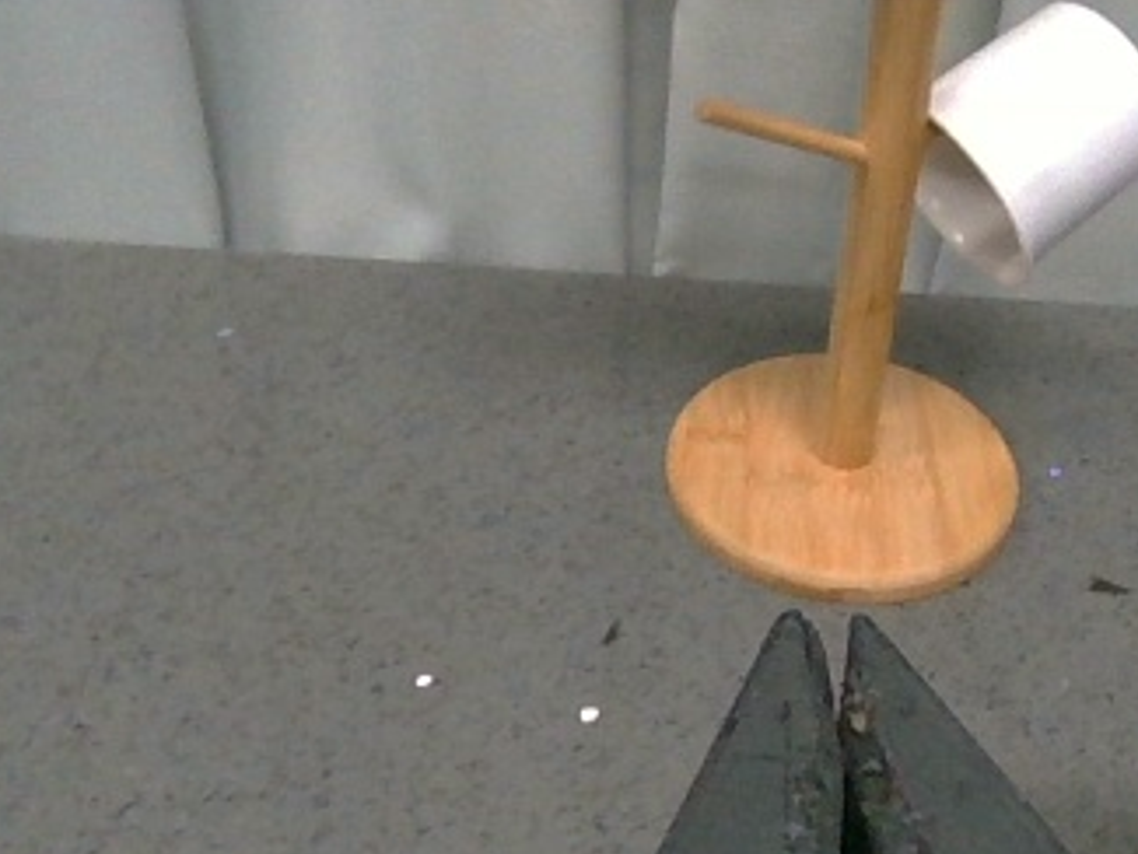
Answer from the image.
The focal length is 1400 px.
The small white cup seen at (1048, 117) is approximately 2.5 inches in width.
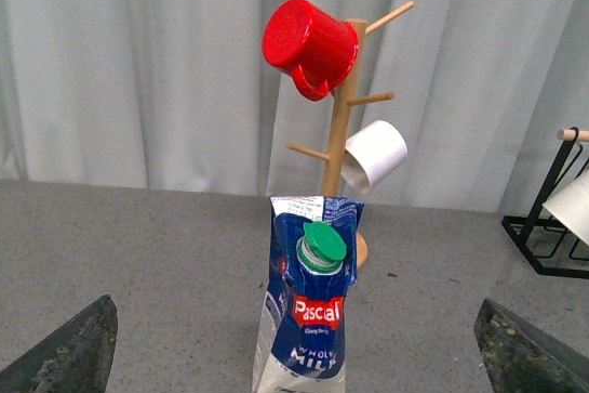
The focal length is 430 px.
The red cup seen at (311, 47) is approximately 3.7 inches in width.
